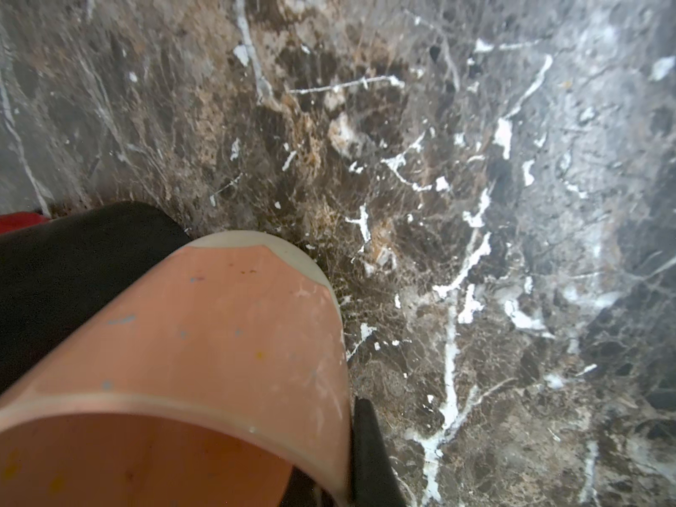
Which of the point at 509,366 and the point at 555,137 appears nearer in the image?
the point at 555,137

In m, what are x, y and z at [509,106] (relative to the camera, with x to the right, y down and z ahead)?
(0.060, -0.048, 0.098)

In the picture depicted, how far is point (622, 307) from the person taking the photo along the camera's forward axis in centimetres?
11.3

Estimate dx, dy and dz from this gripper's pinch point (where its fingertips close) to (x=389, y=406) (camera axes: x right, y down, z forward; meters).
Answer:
(0.031, 0.034, 0.074)

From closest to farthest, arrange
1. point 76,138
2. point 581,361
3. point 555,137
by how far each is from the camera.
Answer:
point 555,137 → point 581,361 → point 76,138

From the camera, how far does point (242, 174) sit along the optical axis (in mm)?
136

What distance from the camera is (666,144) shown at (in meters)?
0.091

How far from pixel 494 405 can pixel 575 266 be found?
0.260ft

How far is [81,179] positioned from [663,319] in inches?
11.41

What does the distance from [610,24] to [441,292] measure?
0.100 metres

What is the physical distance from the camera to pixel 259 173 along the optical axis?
0.134 meters

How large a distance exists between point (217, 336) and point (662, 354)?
171 mm

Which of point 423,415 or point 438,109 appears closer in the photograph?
point 438,109

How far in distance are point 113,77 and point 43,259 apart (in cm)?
8.5

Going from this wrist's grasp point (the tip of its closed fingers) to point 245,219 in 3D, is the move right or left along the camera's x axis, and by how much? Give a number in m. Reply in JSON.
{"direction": "left", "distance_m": 0.047}

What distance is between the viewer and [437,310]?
0.136 metres

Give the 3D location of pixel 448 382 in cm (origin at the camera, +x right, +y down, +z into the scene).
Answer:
(5.9, 6.4, 15.0)

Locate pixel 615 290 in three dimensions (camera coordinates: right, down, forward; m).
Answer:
(0.111, 0.014, 0.112)

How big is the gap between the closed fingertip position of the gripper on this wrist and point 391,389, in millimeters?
79

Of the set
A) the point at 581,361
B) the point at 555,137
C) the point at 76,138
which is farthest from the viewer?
the point at 76,138

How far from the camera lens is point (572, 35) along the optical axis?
0.088m

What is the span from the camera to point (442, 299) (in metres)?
0.133

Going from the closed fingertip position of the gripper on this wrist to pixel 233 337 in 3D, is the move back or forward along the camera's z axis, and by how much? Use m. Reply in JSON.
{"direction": "back", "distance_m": 0.026}

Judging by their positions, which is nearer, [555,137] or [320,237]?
[555,137]

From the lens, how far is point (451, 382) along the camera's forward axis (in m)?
0.150

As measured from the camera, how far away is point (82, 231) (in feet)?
0.405

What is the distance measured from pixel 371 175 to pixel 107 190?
15.2cm
